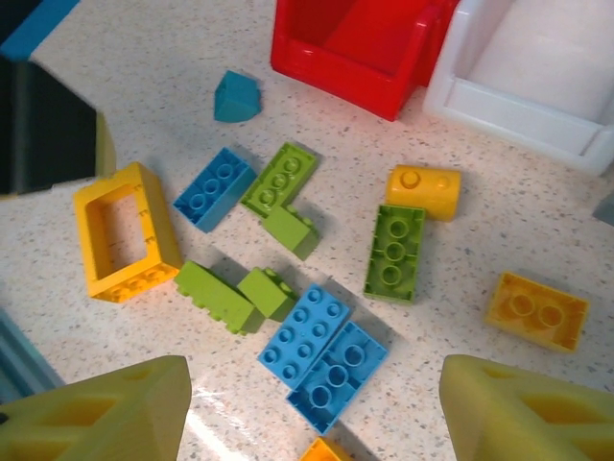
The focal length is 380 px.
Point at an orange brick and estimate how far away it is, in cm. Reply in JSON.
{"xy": [534, 310], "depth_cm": 22.0}
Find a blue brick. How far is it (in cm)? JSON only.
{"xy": [214, 187], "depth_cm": 30.5}
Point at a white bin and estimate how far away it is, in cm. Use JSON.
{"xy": [518, 106], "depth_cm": 23.7}
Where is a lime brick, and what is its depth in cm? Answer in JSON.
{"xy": [280, 178], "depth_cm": 30.0}
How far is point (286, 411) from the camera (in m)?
0.25
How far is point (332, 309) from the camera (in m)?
0.25
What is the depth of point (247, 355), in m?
0.27
